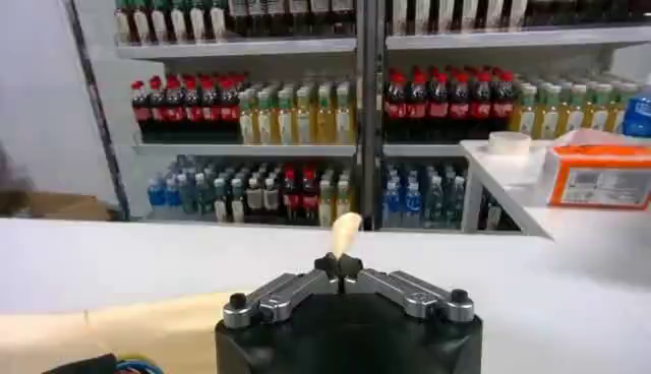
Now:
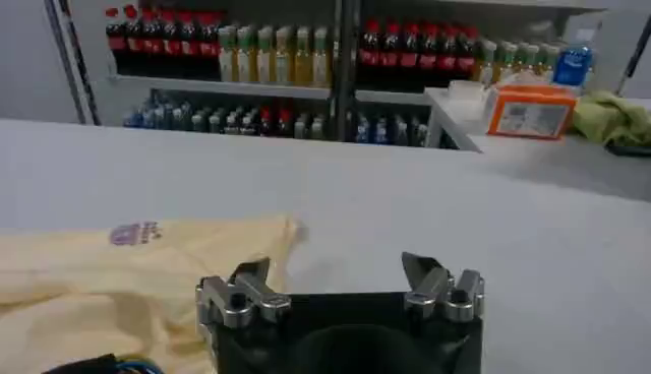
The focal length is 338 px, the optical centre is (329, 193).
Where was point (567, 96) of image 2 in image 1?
[649, 156]
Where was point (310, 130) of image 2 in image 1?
[336, 188]
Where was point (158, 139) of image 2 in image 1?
[158, 239]
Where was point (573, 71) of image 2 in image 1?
[647, 121]
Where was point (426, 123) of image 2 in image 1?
[463, 176]
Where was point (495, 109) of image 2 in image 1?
[558, 176]
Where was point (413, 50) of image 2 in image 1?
[443, 100]
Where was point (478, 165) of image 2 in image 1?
[550, 259]
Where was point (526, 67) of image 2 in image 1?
[573, 109]
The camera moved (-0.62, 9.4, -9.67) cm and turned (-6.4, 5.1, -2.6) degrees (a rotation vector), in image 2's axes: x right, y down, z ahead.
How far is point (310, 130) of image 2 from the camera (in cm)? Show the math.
In image 1: (336, 188)
Lens distortion: small
Corrected for the turn = (336, 188) rotated by (6.4, -5.1, 2.6) degrees = (307, 150)
Disparity in y = 150 - 130 = 20 px
Pixels from centre = 150 - 193 = -43 px
Depth = (focal length * move down - pixels from centre * move ahead) / disparity = (338 * 9.4 - (-43) * (-9.67)) / 20 = (3177.2 - 415.81) / 20 = 2761.39 / 20 = 138.1 cm
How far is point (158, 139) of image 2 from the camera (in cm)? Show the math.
In image 1: (158, 239)
Lens distortion: small
Corrected for the turn = (158, 239) rotated by (6.4, -5.1, 2.6) degrees = (119, 194)
Disparity in y = 194 - 139 = 55 px
Pixels from centre = 194 - 193 = 1 px
Depth = (focal length * move down - pixels from centre * move ahead) / disparity = (338 * 9.4 - 1 * (-9.67)) / 55 = (3177.2 - (-9.67)) / 55 = 3186.87 / 55 = 57.9 cm
